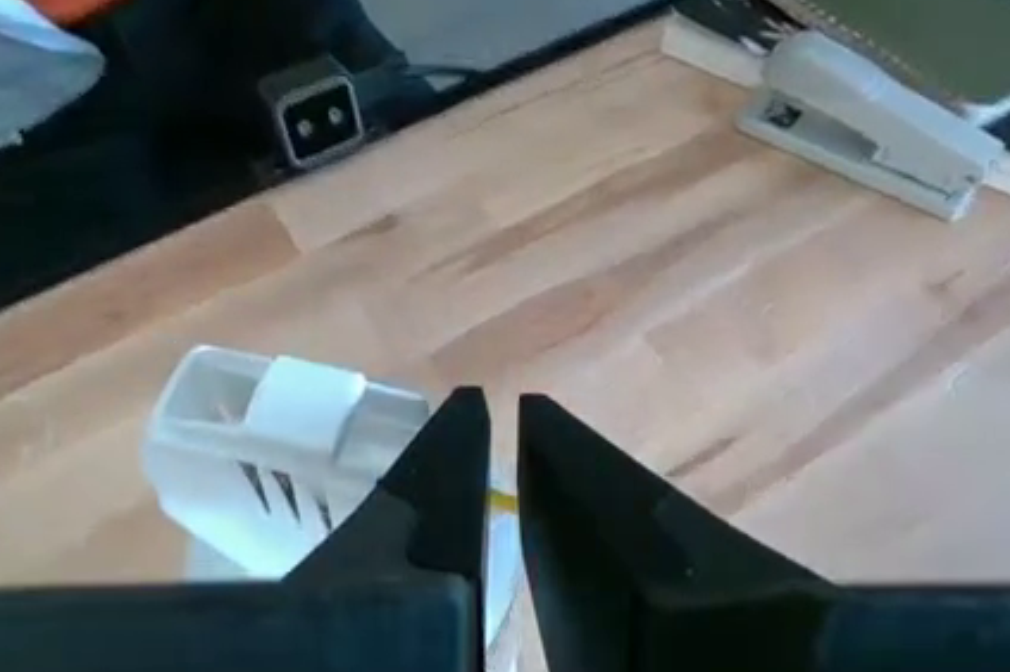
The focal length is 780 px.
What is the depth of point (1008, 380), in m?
0.334
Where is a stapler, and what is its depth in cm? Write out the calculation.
Location: (870, 129)
Edge pixels: (763, 72), (983, 182)
Apparent size = √((983 − 763)² + (182 − 72)²) = 246 px
True size ≈ 11.8 cm
Distance from the camera = focal length × true size / apparent size = 780 × 11.8 / 246 = 37.4 cm
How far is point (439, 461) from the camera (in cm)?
8.1
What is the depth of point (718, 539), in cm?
6.6
